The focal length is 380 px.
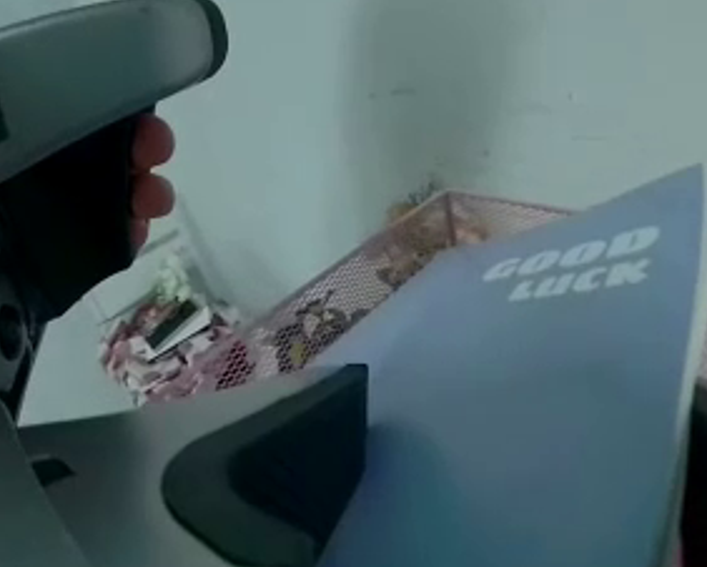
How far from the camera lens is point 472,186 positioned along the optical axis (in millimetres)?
407

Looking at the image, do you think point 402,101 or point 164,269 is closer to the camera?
point 402,101

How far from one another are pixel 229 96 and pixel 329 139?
243 mm

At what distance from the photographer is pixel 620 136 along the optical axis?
26.6 cm

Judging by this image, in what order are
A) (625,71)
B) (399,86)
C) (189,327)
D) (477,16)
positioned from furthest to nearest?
(189,327) > (399,86) > (477,16) > (625,71)

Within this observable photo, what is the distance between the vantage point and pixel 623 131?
0.261 m

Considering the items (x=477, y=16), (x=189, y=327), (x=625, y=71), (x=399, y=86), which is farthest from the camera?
(x=189, y=327)

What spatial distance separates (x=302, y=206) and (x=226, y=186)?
8.74 inches

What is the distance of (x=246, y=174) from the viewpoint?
0.705 m

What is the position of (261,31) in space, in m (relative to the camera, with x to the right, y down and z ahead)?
(-0.159, -0.352, 0.505)

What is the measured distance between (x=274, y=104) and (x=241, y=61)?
9.9cm

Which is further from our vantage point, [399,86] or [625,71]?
[399,86]

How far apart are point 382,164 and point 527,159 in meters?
0.197

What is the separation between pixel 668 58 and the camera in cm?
19.6

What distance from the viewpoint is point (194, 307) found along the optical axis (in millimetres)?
797

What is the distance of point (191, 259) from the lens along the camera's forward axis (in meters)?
0.975

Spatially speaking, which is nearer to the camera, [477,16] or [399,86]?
[477,16]

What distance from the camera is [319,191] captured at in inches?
23.33

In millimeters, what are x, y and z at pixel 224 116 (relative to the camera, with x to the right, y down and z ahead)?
(-244, -280, 666)

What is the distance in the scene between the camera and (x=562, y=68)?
27.0 centimetres

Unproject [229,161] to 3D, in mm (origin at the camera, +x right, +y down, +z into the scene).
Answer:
(-241, -216, 724)

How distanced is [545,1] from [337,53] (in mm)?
268

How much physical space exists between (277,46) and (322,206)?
24.8 centimetres
